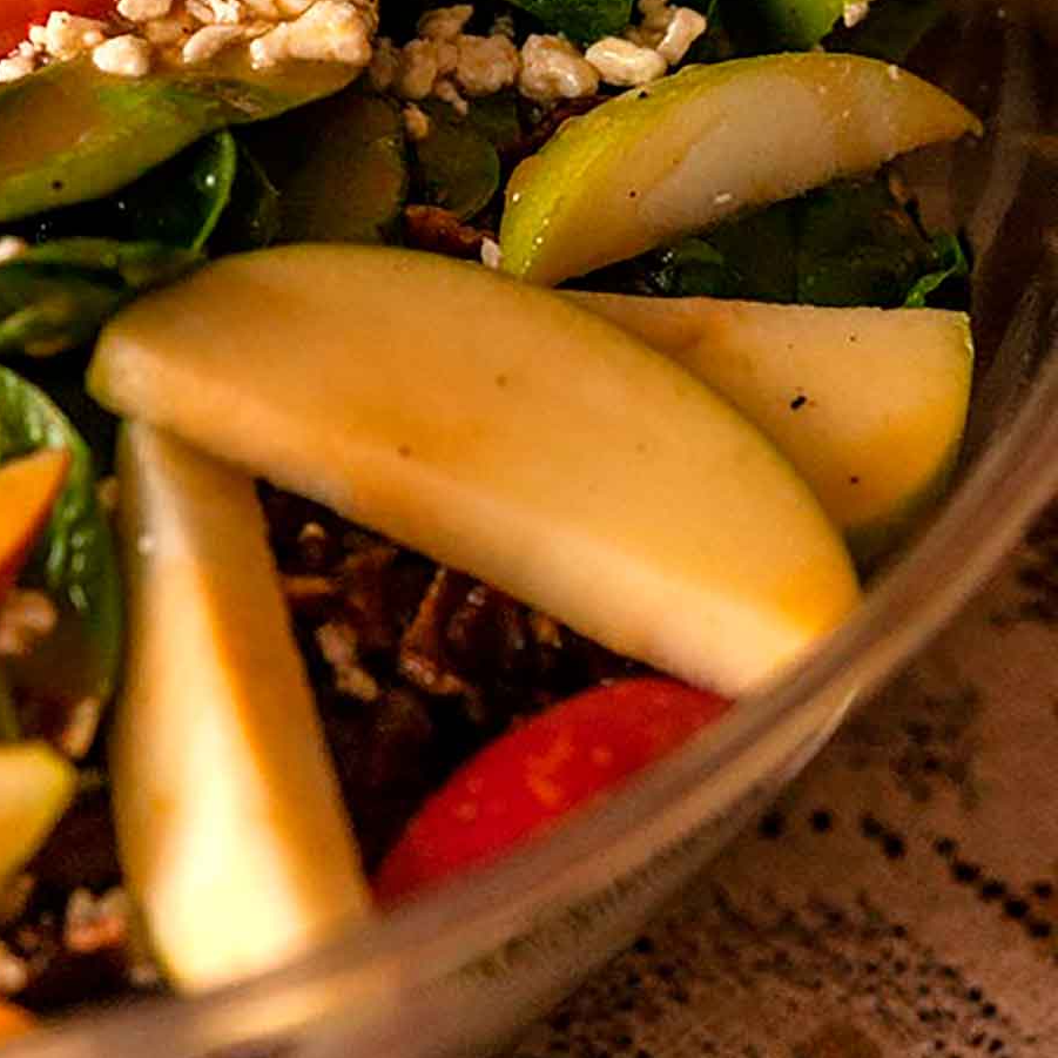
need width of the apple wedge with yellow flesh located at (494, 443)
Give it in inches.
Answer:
1.0 inches
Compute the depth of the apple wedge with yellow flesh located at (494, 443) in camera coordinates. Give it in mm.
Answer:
342 millimetres
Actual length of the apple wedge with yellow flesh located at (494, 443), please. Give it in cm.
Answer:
7.1 centimetres
